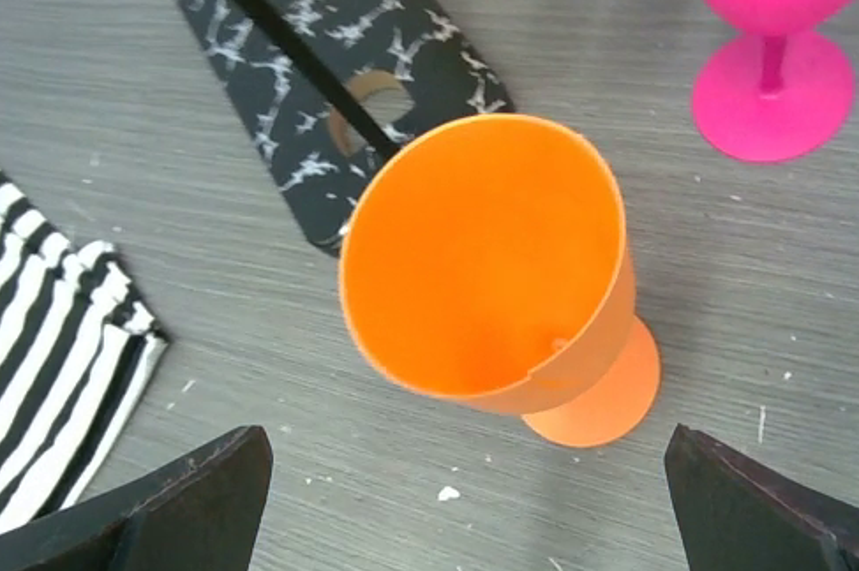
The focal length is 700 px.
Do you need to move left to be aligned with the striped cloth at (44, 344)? yes
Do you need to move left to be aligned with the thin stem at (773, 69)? no
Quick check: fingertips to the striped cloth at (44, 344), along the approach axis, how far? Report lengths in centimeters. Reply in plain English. Only counting the approach direction, the striped cloth at (44, 344) is forward of the fingertip plane by 21.9 centimeters.
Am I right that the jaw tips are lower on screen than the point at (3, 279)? Yes.
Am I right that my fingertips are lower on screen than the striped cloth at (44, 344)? Yes.
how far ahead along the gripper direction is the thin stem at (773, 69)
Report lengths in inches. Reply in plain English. Along the gripper's pointing direction, the thin stem at (773, 69) lies ahead of the fingertips by 8.9 inches.
